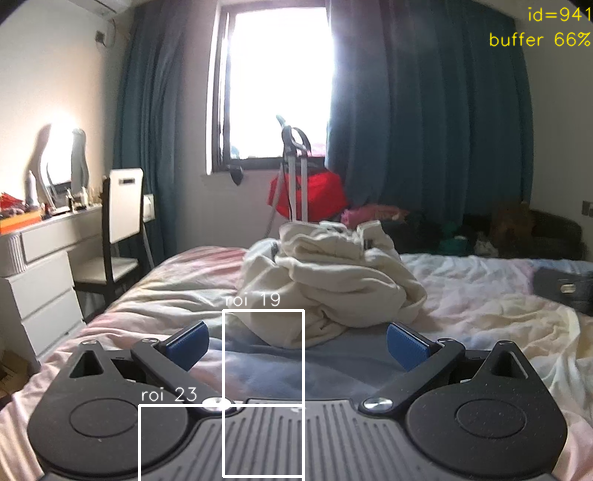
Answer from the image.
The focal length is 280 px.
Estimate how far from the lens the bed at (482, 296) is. 51 cm
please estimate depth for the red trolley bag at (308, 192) 141 cm
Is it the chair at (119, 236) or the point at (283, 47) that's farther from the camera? the point at (283, 47)
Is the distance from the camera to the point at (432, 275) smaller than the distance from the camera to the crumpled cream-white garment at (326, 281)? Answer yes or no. no
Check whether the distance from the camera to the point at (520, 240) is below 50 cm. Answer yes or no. no
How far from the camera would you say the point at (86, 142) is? 135 cm
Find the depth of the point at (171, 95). 160 cm
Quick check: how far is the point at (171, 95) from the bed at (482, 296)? 212 cm
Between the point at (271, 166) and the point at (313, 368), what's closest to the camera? the point at (313, 368)
